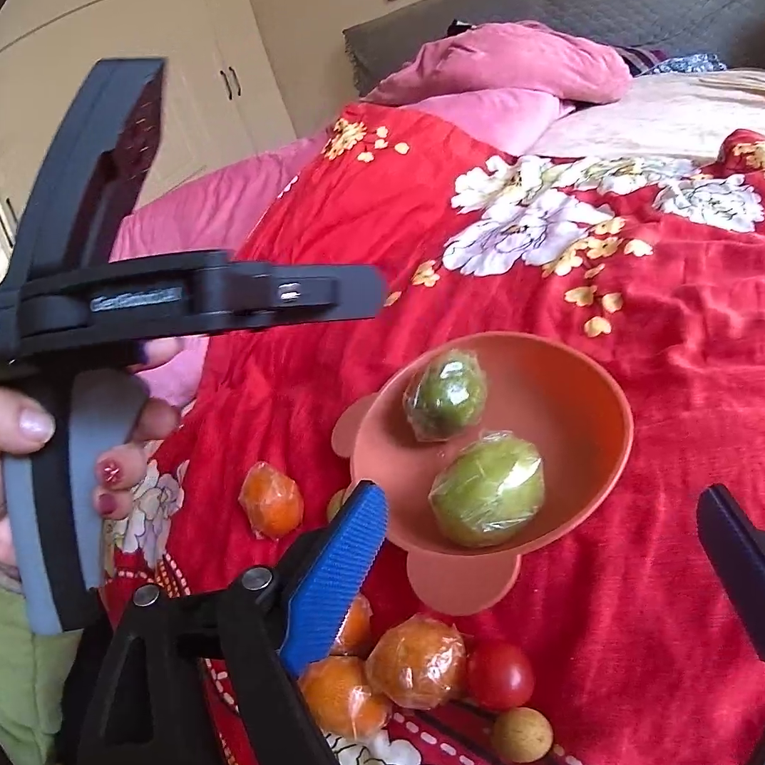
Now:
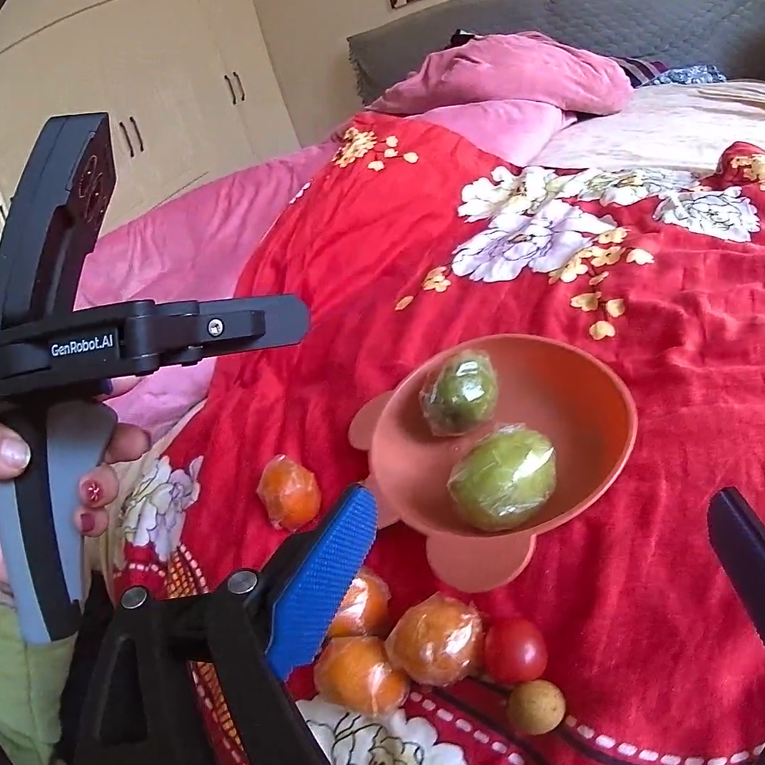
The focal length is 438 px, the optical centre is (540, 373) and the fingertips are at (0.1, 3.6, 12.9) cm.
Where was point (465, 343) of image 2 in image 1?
[454, 341]
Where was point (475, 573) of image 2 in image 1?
[457, 594]
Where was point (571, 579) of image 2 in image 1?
[560, 599]
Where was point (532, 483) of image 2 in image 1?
[519, 497]
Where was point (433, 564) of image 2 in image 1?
[413, 583]
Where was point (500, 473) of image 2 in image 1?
[484, 486]
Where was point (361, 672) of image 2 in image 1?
[340, 694]
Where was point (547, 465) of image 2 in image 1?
[535, 477]
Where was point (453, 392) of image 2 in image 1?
[436, 395]
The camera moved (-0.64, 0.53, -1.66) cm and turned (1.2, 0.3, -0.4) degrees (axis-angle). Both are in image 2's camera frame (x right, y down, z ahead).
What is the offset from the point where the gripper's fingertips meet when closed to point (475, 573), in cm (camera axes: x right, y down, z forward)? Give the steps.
Same point in image 1: (457, 594)
Lens distortion: too large to triangulate
Depth by eye: about 16.1 cm
Right of the camera: about -2.6 cm
Down from the camera: about 8.0 cm
Offset = (right, down, depth) - fingertips = (-2.6, 8.0, 16.1) - (0.1, 3.6, 12.9) = (-2.7, 4.4, 3.2) cm
Is that point where the fingertips would close? no
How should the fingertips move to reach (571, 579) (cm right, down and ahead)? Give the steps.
Same point in image 1: (560, 599)
Lens distortion: too large to triangulate
Depth by eye: about 17.0 cm
Right of the camera: about 1.3 cm
Down from the camera: about 8.7 cm
Offset = (right, down, depth) - fingertips = (1.3, 8.7, 17.0) - (0.1, 3.6, 12.9) = (1.2, 5.1, 4.1) cm
Is that point where the fingertips would close? no
